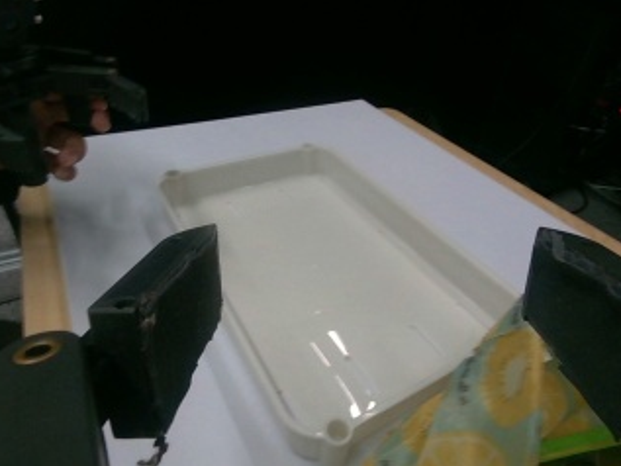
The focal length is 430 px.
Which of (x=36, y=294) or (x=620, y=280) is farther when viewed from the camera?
(x=36, y=294)

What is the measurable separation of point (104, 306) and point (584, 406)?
1.004ft

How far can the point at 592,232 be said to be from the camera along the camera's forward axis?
0.486m

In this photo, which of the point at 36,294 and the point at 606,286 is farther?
the point at 36,294

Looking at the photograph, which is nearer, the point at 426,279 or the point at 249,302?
the point at 249,302

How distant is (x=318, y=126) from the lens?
0.655 m

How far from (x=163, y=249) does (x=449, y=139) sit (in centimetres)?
175.4

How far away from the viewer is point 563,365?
82 mm

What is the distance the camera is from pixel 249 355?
273 mm

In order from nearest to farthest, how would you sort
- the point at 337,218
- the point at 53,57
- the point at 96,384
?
the point at 96,384
the point at 53,57
the point at 337,218

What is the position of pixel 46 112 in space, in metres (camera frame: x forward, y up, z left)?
(0.361, 0.100, 0.219)

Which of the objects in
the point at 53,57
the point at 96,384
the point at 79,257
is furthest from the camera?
the point at 79,257

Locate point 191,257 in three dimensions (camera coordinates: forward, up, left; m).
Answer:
(0.082, -0.005, 0.023)

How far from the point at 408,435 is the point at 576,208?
5.999 feet

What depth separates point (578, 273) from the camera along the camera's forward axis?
75 millimetres

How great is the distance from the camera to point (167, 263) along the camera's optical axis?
0.079 metres

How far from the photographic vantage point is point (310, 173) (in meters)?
0.523

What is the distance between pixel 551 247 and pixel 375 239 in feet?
1.143

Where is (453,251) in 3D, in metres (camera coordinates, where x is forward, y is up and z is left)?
(0.370, -0.016, -0.126)

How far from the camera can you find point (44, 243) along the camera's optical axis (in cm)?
40.3

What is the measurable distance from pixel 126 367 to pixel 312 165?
466 millimetres

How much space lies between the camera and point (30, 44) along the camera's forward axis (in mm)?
329

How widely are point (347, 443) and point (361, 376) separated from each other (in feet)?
0.246
